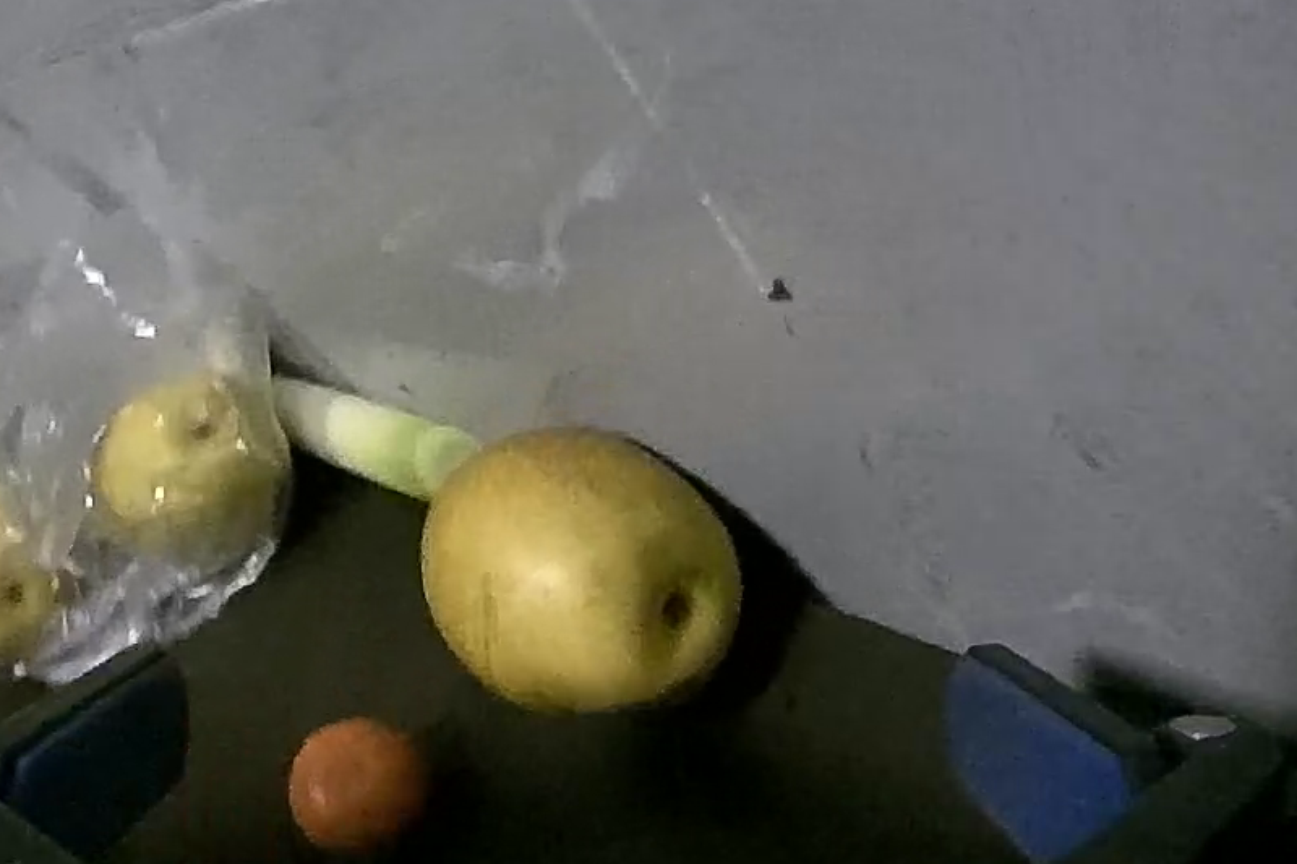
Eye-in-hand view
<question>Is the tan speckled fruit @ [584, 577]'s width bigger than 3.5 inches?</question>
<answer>no</answer>
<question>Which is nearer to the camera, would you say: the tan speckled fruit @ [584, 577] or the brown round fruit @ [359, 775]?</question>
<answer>the tan speckled fruit</answer>
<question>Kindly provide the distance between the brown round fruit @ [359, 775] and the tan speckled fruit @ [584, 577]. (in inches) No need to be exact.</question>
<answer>3 inches</answer>
